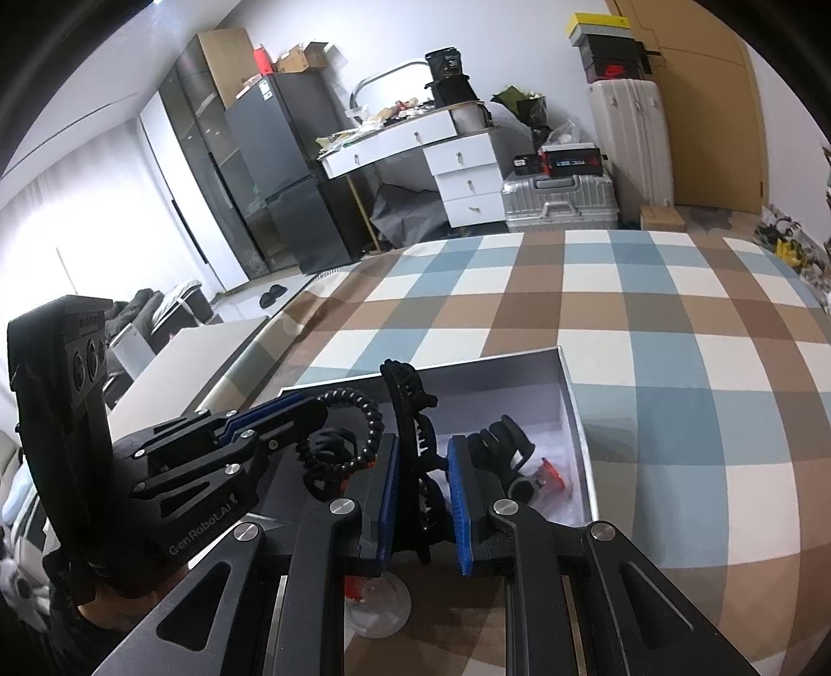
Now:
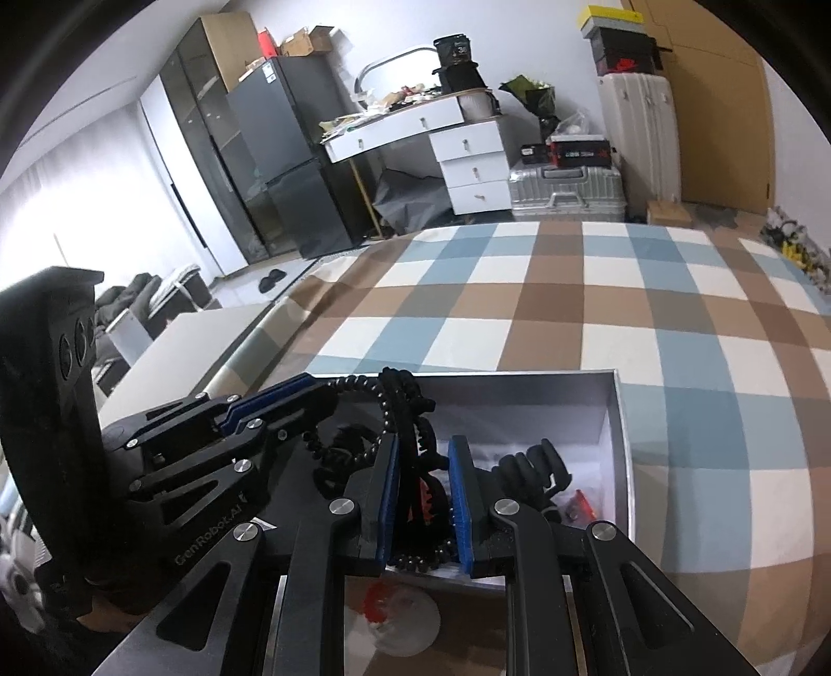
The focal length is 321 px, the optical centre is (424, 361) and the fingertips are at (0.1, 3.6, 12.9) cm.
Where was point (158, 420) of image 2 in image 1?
[164, 434]
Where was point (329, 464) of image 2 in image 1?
[316, 471]
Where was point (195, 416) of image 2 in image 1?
[196, 429]
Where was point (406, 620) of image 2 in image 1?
[381, 601]
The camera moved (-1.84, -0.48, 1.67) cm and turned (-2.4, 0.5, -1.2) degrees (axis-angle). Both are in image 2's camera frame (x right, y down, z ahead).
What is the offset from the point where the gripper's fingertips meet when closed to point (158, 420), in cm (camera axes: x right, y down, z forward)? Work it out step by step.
Same point in image 1: (164, 434)
Lens distortion: too large to triangulate
Depth: about 12.3 cm
Right of the camera: about -14.0 cm
Down from the camera: about 3.1 cm
Offset = (right, down, depth) - fingertips = (-14.0, 3.1, 12.3) - (0.1, 3.6, 12.9) = (-14.1, -0.5, -0.6) cm
Would the fingertips close on that exact spot? no
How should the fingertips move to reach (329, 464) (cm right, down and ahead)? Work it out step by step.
Same point in image 1: (316, 471)
Lens distortion: too large to triangulate
Depth: about 15.6 cm
Right of the camera: about -5.0 cm
Down from the camera: about 5.3 cm
Offset = (right, down, depth) - fingertips = (-5.0, 5.3, 15.6) - (0.1, 3.6, 12.9) = (-5.1, 1.7, 2.7) cm
Would the fingertips close on that exact spot? no
